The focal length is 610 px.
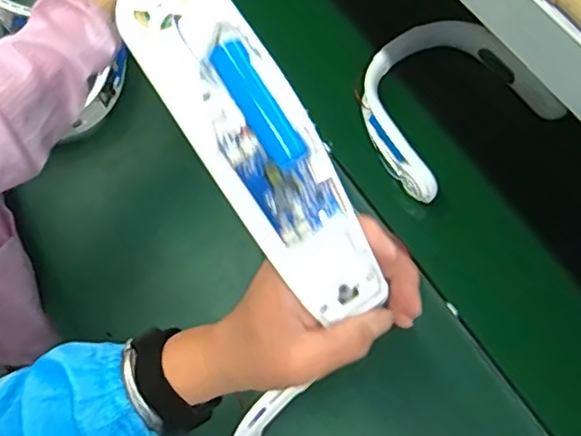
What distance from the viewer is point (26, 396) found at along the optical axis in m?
0.38

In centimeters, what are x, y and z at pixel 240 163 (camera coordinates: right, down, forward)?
(-2.3, -2.5, 28.3)

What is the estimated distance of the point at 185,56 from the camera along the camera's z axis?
0.951 ft

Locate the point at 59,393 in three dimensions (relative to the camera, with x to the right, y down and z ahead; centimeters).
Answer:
(-14.8, 11.2, 38.1)

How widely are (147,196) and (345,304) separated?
0.50m

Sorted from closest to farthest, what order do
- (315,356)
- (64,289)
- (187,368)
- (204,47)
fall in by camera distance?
(204,47) → (315,356) → (187,368) → (64,289)

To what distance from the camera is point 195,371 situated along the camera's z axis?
36.8 cm

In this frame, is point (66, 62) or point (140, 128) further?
point (140, 128)

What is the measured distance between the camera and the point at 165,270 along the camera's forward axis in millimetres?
748

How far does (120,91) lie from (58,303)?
29.7 centimetres

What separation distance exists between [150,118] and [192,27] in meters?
0.54

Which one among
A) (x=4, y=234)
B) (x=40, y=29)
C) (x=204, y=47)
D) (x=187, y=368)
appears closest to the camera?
(x=204, y=47)

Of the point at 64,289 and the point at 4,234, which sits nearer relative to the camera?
the point at 4,234

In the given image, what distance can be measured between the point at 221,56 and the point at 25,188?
577mm

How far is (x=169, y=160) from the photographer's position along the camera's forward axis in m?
0.78

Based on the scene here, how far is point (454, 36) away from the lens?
0.78 m

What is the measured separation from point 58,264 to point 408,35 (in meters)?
0.53

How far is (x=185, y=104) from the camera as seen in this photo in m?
0.29

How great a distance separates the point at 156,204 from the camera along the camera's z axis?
76.8 centimetres

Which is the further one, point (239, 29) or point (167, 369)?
point (167, 369)

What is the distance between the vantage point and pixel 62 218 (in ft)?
2.50

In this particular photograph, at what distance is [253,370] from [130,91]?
583 mm

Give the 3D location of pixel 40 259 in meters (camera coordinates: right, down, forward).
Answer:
(-0.314, 0.053, 0.747)
